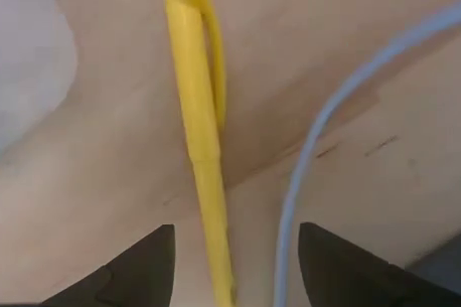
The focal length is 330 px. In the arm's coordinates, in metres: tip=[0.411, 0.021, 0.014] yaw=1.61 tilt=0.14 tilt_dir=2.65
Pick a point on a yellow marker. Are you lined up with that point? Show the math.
Yellow marker: at (202, 149)
Where the gripper would land: (230, 216)
Error right in the picture: about -0.012 m
Error up in the picture: about 0.026 m
Picture right, in the arm's axes = (cos(yaw), sin(yaw)) = (cos(1.61), sin(1.61)) = (-0.039, 0.999)
Picture up, in the arm's axes = (-sin(yaw), cos(yaw)) = (-0.999, -0.039)
Move = error right * picture right + error up * picture up = -0.012 * (-0.039, 0.999) + 0.026 * (-0.999, -0.039) = (-0.026, -0.013) m
Target = tip + move = (0.411, 0.021) + (-0.026, -0.013) = (0.385, 0.008) m
Distance to move = sqrt((-0.026)^2 + (-0.013)^2) = 0.029 m
Lined up (within 0.02 m)? 0.029 >= 0.02, so no
